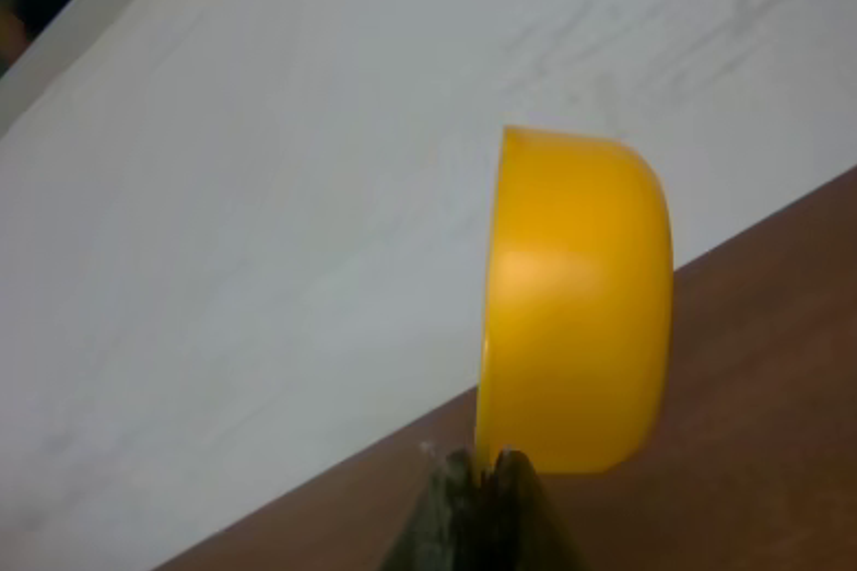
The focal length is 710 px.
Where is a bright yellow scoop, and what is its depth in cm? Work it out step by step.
Position in the image: (578, 303)
Edges: (564, 471), (591, 139)
Size in the image = sqrt((591 - 564)^2 + (471 - 139)^2) = 333 px
Actual size ≈ 5.4 cm
Distance = focal length * actual size / size in the image = 710 * 5.4 / 333 = 11.5 cm
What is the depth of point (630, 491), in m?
0.408
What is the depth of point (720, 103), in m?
0.448
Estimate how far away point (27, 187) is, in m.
0.481
